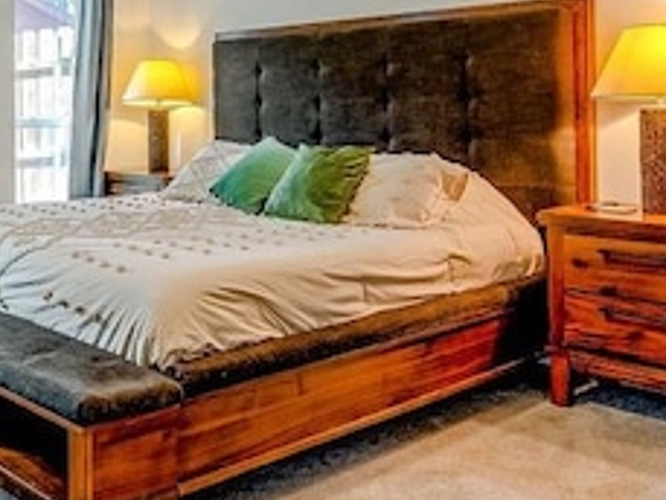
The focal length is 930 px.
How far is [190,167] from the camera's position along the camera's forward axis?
4.82 meters

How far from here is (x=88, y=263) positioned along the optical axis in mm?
2819

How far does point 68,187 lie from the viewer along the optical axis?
18.3ft

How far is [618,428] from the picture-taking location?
3568 mm

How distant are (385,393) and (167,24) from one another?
3.49 metres

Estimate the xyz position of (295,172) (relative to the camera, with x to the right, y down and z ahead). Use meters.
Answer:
(-0.18, -0.34, 4.08)

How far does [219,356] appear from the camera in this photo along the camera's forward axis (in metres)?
2.65

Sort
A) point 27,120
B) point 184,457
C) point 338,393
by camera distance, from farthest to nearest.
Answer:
point 27,120, point 338,393, point 184,457

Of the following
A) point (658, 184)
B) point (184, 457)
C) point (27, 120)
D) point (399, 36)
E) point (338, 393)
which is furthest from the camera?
point (27, 120)

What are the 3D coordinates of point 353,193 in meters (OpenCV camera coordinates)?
(0.07, -0.25, 3.96)

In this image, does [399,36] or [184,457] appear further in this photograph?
[399,36]

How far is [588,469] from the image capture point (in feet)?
10.4

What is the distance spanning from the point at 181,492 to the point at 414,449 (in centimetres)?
97

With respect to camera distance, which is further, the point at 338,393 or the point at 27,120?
the point at 27,120

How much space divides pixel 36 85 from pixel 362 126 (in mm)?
2180

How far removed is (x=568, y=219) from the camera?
367 cm

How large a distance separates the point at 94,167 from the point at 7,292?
8.89 feet

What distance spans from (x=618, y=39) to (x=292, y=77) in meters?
1.76

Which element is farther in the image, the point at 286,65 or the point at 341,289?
the point at 286,65

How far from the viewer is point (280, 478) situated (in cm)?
296

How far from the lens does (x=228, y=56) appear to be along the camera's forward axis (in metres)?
5.36

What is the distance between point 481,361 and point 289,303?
108cm

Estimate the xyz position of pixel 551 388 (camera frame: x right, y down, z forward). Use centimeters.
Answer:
(80, 50, 388)
